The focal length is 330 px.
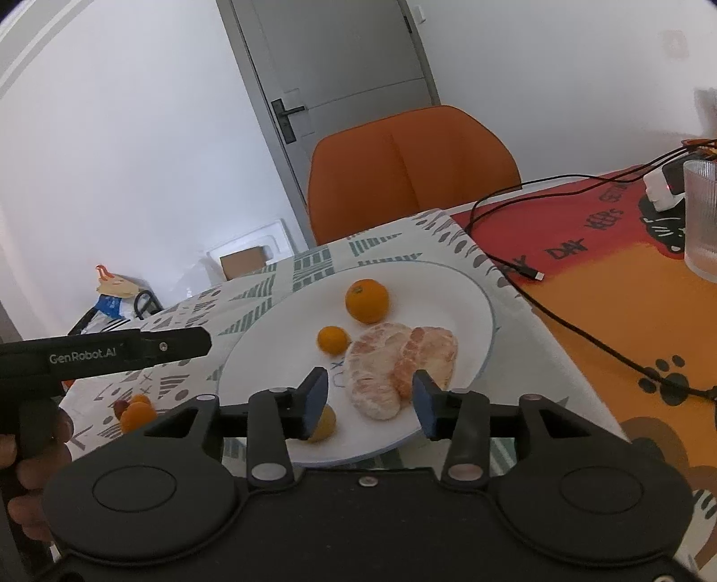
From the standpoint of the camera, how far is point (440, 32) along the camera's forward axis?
3.512ft

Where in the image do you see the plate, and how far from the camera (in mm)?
(475, 309), 220 mm

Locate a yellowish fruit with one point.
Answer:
(326, 423)

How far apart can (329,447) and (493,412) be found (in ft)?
0.410

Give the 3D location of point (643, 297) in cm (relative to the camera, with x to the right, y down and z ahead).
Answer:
(23.2, 0.1, 21.2)

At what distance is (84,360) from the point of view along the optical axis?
0.105 m

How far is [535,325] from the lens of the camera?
0.691 ft

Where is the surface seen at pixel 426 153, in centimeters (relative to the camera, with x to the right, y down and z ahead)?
(13.1, -32.6, 70.6)

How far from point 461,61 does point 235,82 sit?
3.413 feet

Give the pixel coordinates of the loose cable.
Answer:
(516, 268)

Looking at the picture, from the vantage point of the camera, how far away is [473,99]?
112.9 centimetres

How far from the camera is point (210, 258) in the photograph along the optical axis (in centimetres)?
163.6

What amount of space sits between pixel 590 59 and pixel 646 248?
559 mm

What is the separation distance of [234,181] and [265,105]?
414 millimetres

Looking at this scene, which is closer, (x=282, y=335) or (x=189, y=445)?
(x=189, y=445)

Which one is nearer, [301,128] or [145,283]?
[301,128]

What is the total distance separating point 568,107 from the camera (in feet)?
2.118

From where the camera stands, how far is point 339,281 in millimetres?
315

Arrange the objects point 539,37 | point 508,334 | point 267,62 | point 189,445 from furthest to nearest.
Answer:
point 267,62 > point 539,37 > point 508,334 > point 189,445

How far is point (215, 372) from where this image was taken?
11.91 inches
